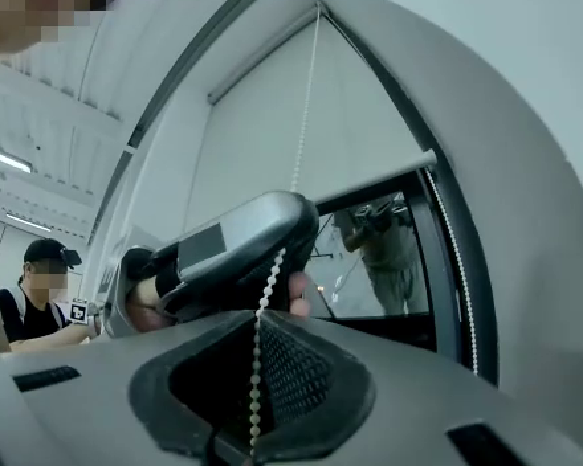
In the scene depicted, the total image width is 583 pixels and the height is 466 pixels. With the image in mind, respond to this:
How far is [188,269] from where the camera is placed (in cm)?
10.1

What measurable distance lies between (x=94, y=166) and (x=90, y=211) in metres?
1.370

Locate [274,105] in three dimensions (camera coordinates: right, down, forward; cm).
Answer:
(-4.5, -43.7, 60.4)

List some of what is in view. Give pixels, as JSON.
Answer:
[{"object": "beads", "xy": [257, 375]}]

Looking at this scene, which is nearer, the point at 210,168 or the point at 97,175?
the point at 210,168

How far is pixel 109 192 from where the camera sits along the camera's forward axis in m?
1.994

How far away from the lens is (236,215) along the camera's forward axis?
105 millimetres

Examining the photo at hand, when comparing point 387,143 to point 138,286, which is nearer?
point 138,286

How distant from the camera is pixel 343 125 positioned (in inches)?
16.72

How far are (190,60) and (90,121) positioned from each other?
1120 millimetres

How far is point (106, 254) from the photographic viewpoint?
3.413 feet

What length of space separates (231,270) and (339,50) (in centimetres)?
73.0

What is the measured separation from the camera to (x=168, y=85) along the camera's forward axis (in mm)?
986

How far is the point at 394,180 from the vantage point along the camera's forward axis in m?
0.345

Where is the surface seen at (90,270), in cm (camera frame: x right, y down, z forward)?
(-275.1, 60.8, 195.7)

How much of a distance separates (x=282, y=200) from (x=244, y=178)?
20.94 inches

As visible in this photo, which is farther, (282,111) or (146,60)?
(146,60)

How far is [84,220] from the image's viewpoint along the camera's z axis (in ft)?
10.024
